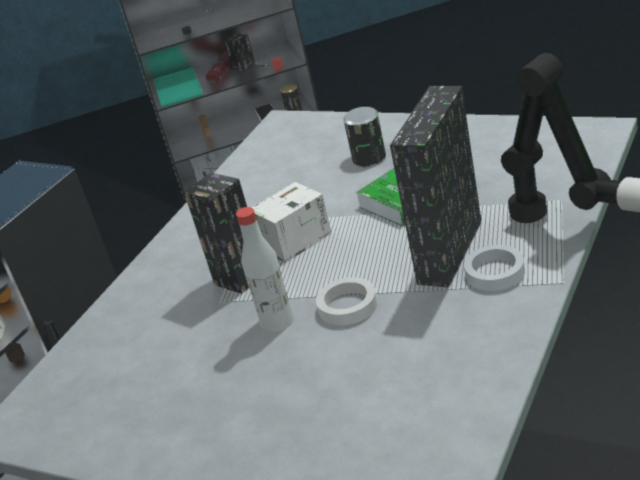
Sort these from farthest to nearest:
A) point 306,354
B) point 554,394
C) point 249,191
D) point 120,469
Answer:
point 554,394 → point 249,191 → point 306,354 → point 120,469

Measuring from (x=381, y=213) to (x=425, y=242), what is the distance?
0.28 metres

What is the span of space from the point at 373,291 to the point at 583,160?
16.72 inches

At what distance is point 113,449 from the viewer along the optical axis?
1.61 m

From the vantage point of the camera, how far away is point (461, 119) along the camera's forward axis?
5.824 ft

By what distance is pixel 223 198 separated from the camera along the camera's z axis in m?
1.79

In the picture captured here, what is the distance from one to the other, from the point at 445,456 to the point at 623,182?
0.59 metres

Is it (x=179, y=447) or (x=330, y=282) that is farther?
(x=330, y=282)

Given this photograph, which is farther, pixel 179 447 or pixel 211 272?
pixel 211 272

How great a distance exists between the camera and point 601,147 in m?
2.05

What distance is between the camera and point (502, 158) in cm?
183.7

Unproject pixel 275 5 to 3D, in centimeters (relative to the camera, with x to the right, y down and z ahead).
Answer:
(-16.5, -87.2, 380.1)

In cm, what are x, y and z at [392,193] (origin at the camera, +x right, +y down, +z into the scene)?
(14.2, -9.1, 200.2)

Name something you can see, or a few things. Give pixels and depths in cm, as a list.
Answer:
- box (437, 184): 168.5 cm

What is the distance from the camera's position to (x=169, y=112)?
4.12m

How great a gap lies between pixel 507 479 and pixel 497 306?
3.369 feet

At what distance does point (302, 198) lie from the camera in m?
1.95

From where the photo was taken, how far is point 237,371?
170.7 centimetres
